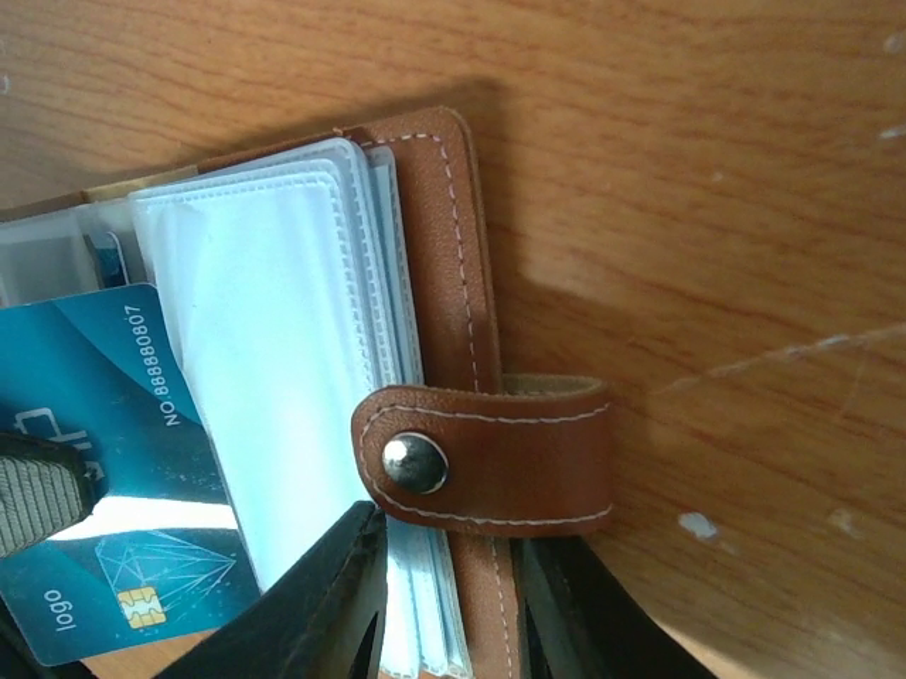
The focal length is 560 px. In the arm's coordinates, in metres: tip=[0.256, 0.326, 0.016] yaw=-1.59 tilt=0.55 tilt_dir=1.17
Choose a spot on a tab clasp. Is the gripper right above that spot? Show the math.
Tab clasp: at (489, 456)
Where the gripper would land: (461, 525)
Error right in the image ≈ 0.011 m
Error up in the image ≈ 0.021 m
Image right, in the arm's axes = (cos(yaw), sin(yaw)) = (cos(-1.59), sin(-1.59)) = (-0.019, -1.000)
Image up, in the arm's axes = (-sin(yaw), cos(yaw)) = (1.000, -0.019)
Move = error right × image right + error up × image up = 0.011 × (-0.019, -1.000) + 0.021 × (1.000, -0.019) = (0.021, -0.011) m
New position = tip + move = (0.256, 0.326) + (0.021, -0.011) = (0.277, 0.315) m
Length of the move = √(0.021² + (-0.011)²) = 0.024 m
Lined up (within 0.02 m)? 0.024 ≥ 0.02, so no
